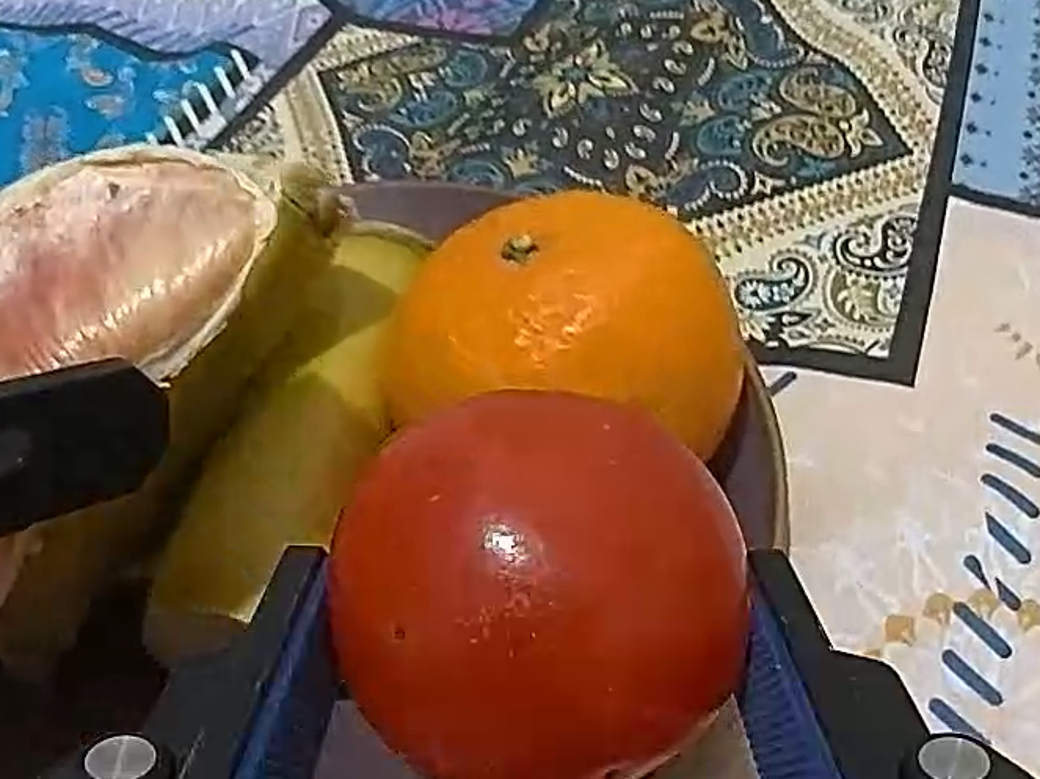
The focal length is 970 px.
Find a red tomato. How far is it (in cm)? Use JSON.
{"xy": [534, 565], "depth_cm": 9.3}
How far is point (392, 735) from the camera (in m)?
0.099
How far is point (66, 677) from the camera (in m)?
0.159
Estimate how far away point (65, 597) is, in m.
0.153
